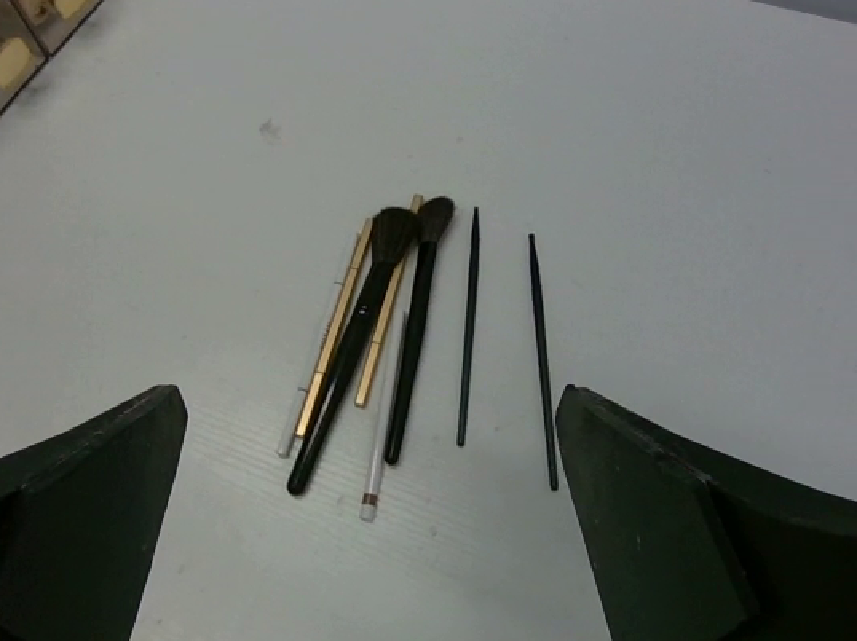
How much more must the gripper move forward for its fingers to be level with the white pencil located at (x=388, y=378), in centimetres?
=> 13 centimetres
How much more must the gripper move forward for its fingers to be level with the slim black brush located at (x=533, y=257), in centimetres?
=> 21 centimetres
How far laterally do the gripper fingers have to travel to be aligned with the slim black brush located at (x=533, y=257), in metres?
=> right 0.11 metres
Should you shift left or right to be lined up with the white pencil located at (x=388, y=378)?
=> right
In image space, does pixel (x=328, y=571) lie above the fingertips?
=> no
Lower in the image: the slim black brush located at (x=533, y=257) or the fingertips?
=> the fingertips
